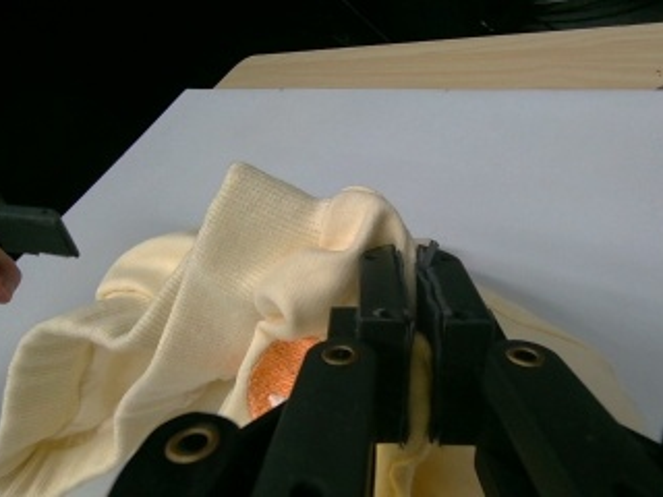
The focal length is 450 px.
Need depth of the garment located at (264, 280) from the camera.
172 millimetres
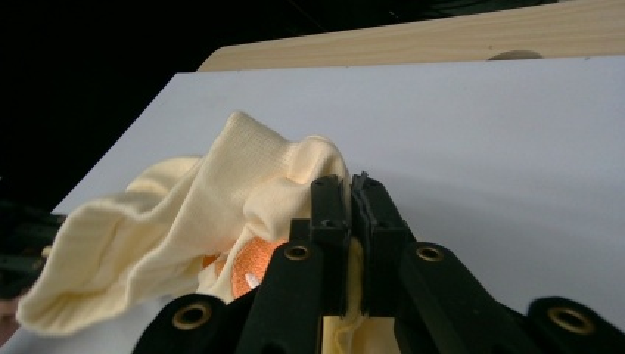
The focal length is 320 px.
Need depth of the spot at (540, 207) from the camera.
172 millimetres
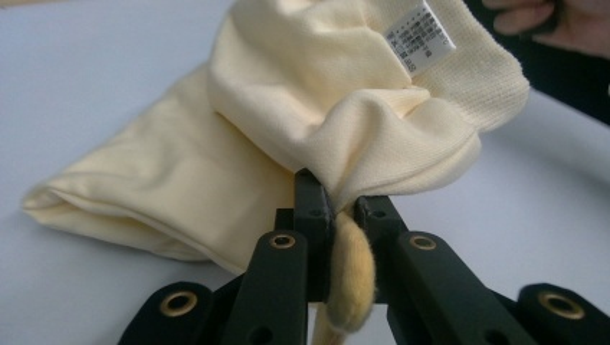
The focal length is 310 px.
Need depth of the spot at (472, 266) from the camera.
181 millimetres
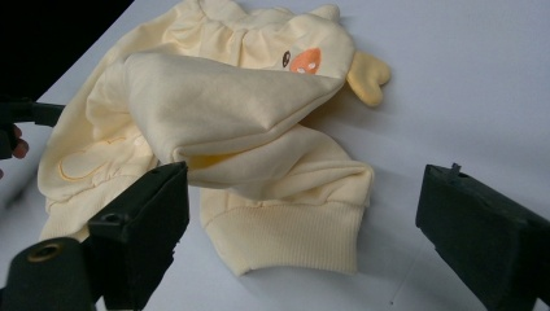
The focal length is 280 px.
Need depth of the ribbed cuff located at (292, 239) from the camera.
146 millimetres
